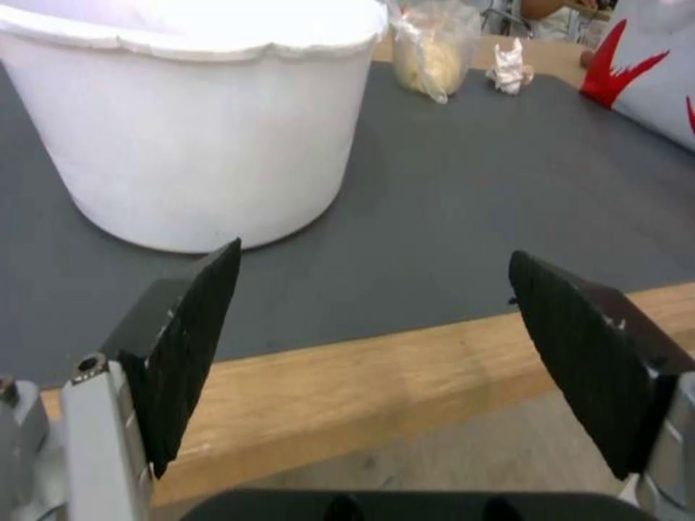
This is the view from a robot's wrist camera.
The estimated distance from the bowl seen at (195, 122) to pixel (465, 295) is 6.4 inches.
The estimated distance from pixel (319, 76) to pixel (270, 88) is 1.0 inches.
The estimated distance from pixel (582, 308) to pixel (499, 244) is 6.6 inches.
The estimated distance from pixel (343, 63) to pixel (182, 331) is 5.0 inches.
The bowl seen at (195, 122) sits 6.0 inches from the camera.
Pixel (270, 88) lies at roughly 6.1 inches from the camera.
